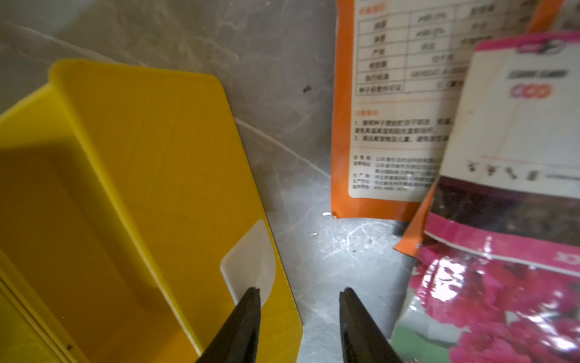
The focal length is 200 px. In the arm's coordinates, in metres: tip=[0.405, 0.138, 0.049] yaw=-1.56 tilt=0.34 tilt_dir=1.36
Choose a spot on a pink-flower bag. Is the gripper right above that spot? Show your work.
Pink-flower bag: at (502, 251)
Spot straight below the gripper: (317, 242)
Error right in the picture ≈ 0.079 m
Error up in the picture ≈ 0.028 m, after correcting for the viewing angle (in raw pixels, the point is below the landing spot)
Picture right, in the arm's axes = (cos(yaw), sin(yaw)) = (cos(-1.56), sin(-1.56)) = (0.011, -1.000)
Picture up, in the arm's axes = (-sin(yaw), cos(yaw)) = (1.000, 0.011)
Move = error right × picture right + error up × picture up = 0.079 × (0.011, -1.000) + 0.028 × (1.000, 0.011) = (0.029, -0.079) m
Goal = tip + move = (0.405, 0.138) + (0.029, -0.079) = (0.434, 0.059) m
Length of the move = √(0.029² + (-0.079)²) = 0.084 m
Lined up (within 0.02 m)? 0.084 ≥ 0.02, so no
